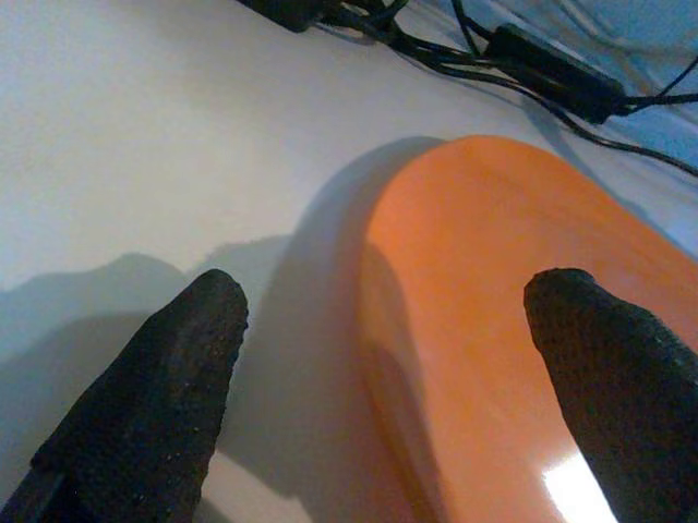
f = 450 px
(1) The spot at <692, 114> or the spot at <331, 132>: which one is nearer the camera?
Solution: spot at <331, 132>
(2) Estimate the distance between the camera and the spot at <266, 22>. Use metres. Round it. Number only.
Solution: 0.27
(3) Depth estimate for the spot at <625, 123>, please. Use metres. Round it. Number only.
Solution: 0.41
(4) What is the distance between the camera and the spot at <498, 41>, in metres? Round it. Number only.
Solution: 0.39
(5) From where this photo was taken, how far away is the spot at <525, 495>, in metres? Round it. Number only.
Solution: 0.11
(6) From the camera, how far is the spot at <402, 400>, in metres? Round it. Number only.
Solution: 0.11
